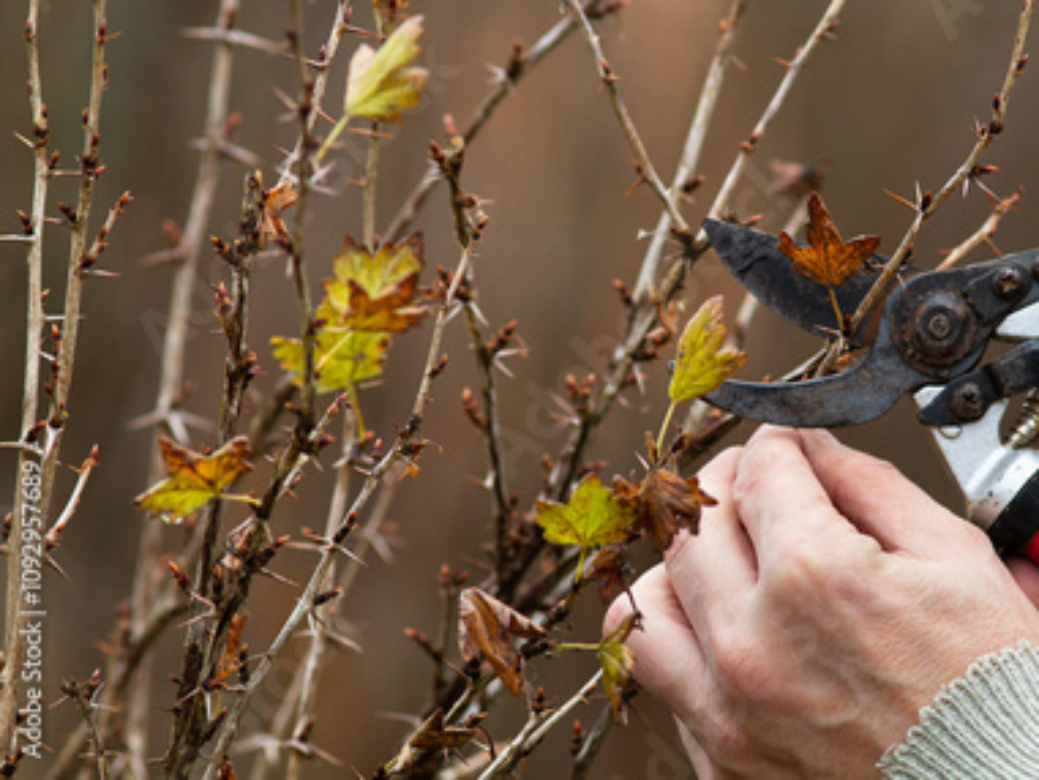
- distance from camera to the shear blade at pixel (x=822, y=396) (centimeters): 48.2
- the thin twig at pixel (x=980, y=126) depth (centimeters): 45.9
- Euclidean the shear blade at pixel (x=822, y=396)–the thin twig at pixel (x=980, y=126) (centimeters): 7.9
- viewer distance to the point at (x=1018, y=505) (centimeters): 49.6
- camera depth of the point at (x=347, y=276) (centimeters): 37.0
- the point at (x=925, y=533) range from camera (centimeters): 47.3
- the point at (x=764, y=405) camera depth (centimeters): 47.8
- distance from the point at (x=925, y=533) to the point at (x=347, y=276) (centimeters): 17.4
